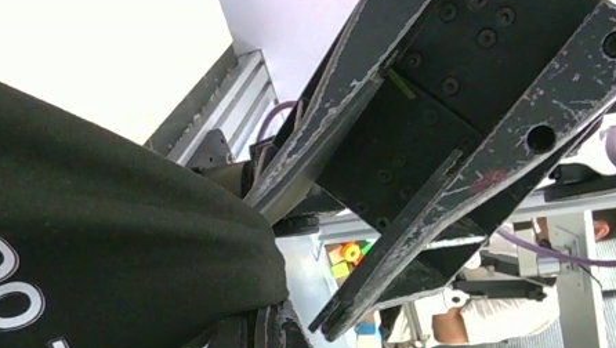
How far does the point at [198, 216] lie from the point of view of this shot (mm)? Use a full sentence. Along the camera's viewing axis, the point at [198, 216] is 148 millimeters out.
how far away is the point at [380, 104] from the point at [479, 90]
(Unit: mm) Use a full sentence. The point at [380, 104] lies at a distance from the point at [479, 90] of about 33 millimeters.
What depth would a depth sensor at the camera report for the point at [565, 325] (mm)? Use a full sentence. The depth of the point at [565, 325] is 1112 millimeters.
